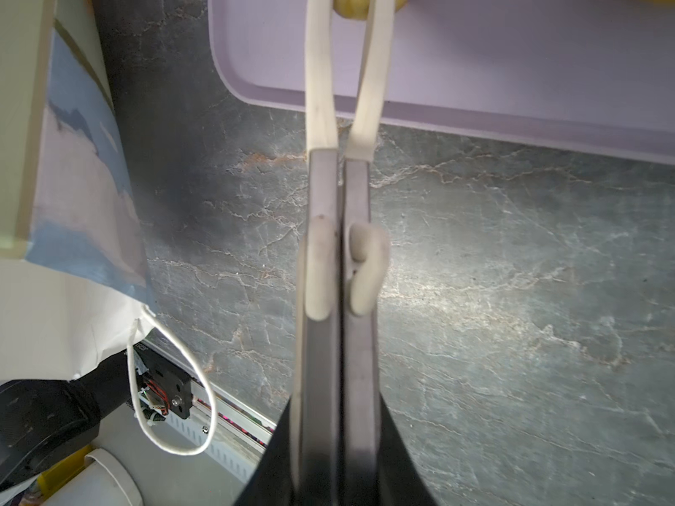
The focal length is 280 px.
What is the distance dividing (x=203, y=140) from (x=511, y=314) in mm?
245

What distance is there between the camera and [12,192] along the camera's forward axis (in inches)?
4.05

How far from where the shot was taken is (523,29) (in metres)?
0.12

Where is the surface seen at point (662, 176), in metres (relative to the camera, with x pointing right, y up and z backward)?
(0.137, 0.030, -0.120)

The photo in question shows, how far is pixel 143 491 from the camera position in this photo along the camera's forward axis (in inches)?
22.09

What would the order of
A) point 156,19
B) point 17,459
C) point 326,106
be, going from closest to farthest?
point 326,106
point 156,19
point 17,459

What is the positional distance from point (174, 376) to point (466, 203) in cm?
37.8

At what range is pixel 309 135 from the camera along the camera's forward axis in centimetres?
7.4

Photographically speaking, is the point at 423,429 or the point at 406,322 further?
the point at 423,429

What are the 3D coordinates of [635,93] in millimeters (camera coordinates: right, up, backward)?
(120, 60, -114)

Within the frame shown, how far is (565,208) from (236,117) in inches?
8.20

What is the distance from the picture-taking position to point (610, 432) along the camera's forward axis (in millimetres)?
162

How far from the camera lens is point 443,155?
153 millimetres

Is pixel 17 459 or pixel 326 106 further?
pixel 17 459

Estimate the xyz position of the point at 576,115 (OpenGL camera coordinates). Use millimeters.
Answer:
(105, 56, -123)

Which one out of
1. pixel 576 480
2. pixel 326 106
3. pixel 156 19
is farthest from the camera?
pixel 156 19

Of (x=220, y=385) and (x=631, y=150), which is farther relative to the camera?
(x=220, y=385)

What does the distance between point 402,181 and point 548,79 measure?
7.6cm

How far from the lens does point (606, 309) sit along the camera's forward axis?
0.14m

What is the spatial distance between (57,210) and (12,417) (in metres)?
0.29

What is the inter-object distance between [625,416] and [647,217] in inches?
4.04

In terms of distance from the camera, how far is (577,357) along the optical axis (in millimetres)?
157

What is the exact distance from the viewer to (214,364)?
31.8 cm
